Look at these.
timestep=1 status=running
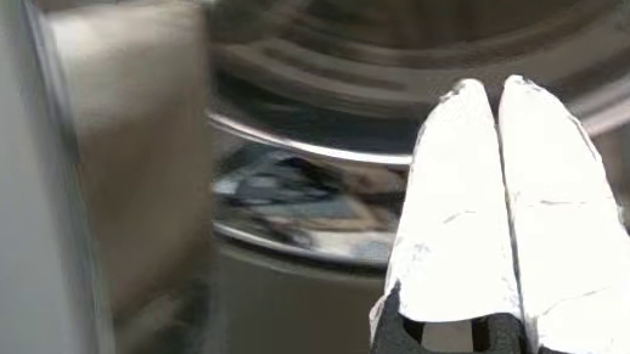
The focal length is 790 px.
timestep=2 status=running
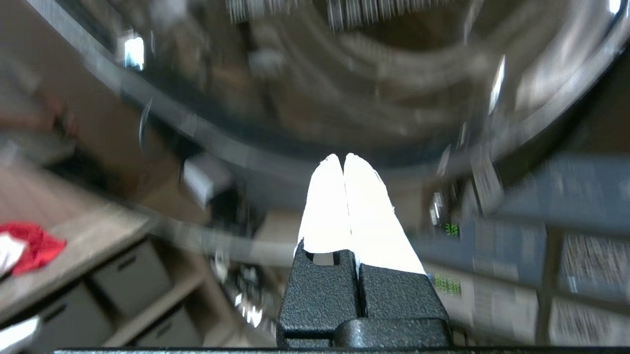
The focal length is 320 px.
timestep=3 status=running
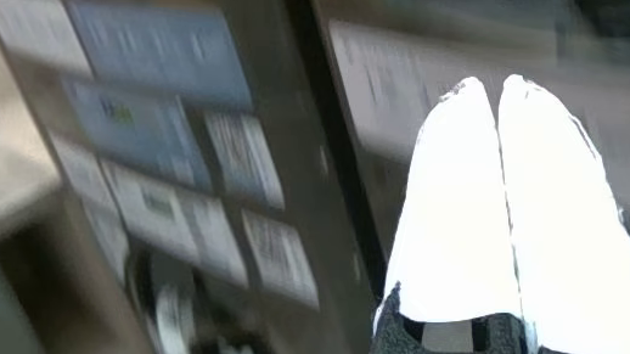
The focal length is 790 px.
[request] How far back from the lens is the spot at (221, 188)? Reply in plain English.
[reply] Its depth is about 86.0 centimeters.
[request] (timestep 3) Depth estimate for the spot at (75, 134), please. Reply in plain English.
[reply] Roughly 105.0 centimeters.
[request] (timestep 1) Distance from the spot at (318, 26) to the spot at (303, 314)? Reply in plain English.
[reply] Roughly 16.3 centimeters.
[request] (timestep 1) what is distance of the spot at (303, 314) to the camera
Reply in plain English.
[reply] The depth is 45.0 centimeters.
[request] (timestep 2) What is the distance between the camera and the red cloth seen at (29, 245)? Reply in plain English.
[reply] That's 129.1 centimeters.
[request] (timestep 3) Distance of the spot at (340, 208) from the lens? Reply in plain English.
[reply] 75.7 centimeters or so.
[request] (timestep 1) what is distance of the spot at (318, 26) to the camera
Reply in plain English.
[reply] It's 38.5 centimeters away.
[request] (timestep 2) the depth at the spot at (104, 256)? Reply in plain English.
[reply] The spot at (104, 256) sits about 129.3 centimeters away.
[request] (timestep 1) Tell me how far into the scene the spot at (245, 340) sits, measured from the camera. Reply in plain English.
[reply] Maybe 46.4 centimeters.
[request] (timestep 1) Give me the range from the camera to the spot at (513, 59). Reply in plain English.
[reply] I'd say 37.5 centimeters.
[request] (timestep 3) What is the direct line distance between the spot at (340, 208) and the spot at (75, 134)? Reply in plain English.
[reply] Best guess: 44.7 centimeters.
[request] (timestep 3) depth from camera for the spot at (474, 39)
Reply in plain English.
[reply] The spot at (474, 39) sits about 47.9 centimeters away.
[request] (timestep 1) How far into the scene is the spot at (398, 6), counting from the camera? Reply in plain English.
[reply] 37.2 centimeters from the camera.
